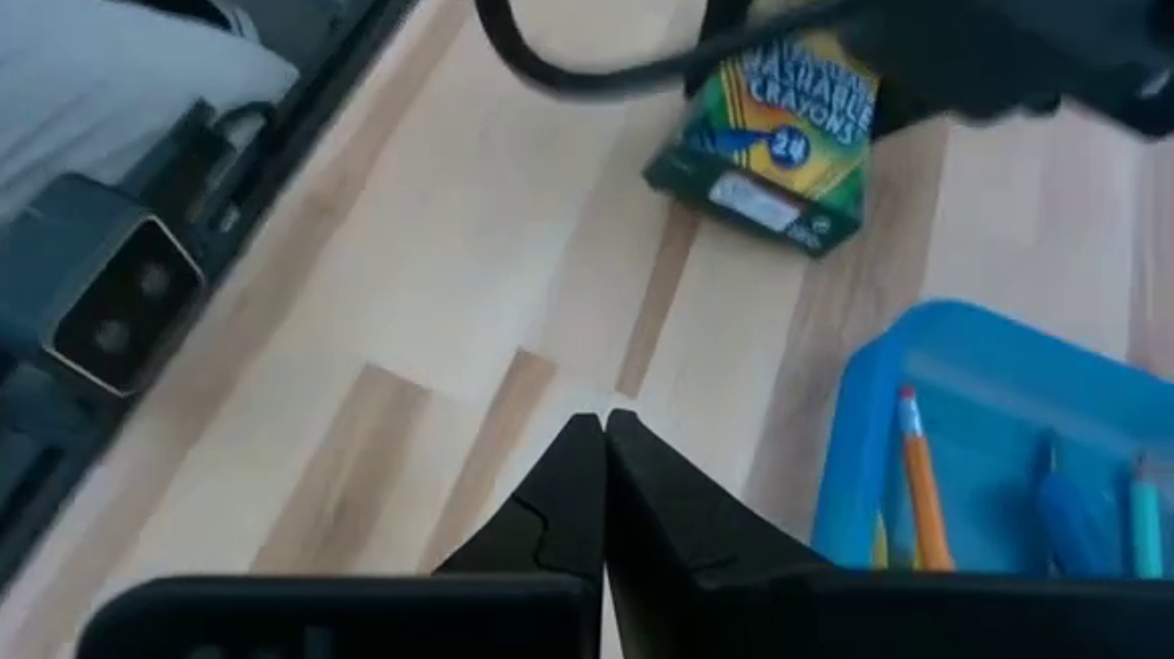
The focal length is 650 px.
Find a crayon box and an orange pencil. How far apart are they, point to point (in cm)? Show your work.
Crayon box: at (762, 158), depth ≈ 22.2 cm
Orange pencil: at (928, 518), depth ≈ 20.5 cm
Offset across the image ≈ 12.7 cm
Depth offset = 22.2 − 20.5 = 1.7 cm
Straight-line distance = √(offset across the image² + depth offset²) = √(12.7² + 1.7²) = 12.8 cm
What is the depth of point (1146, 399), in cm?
21.5
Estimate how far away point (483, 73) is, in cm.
26.0
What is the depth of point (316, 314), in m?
0.215
